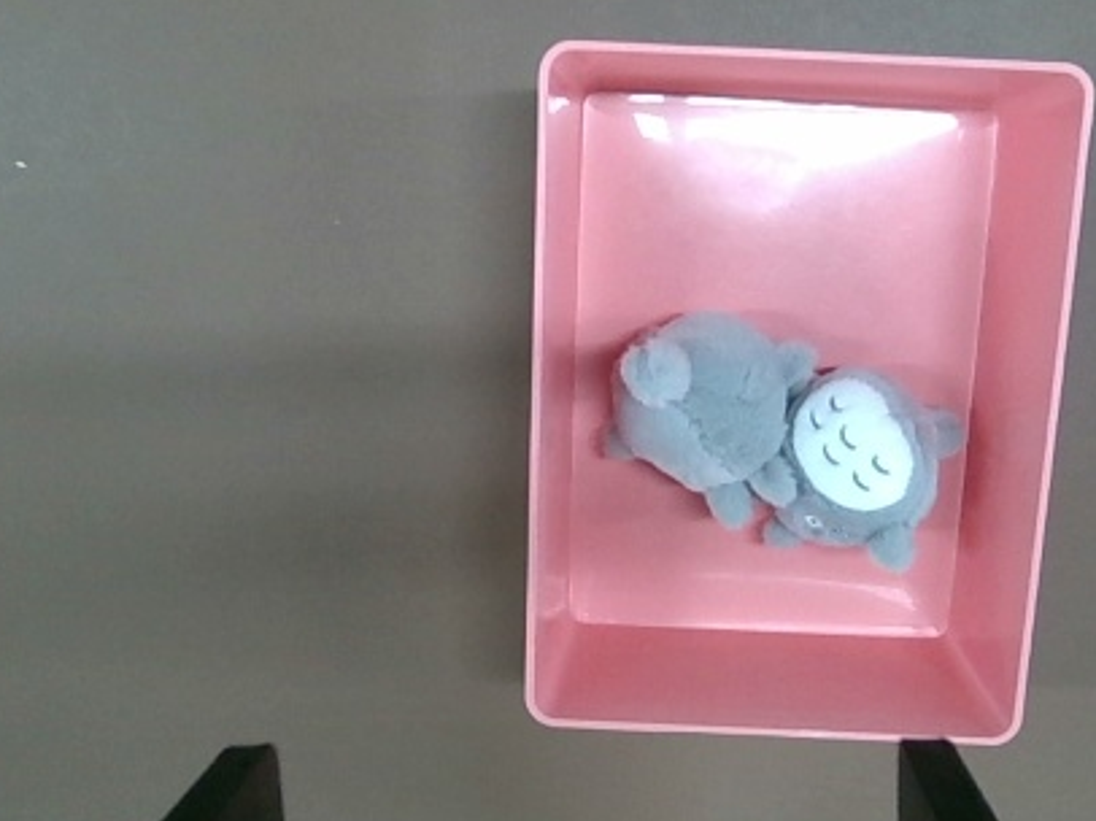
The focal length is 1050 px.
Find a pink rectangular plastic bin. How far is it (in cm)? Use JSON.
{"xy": [878, 206], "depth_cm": 55.4}
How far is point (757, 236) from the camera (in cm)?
55.9
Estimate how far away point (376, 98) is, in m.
0.547
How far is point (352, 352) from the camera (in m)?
0.573
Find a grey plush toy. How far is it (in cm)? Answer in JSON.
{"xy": [703, 387], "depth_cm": 50.4}
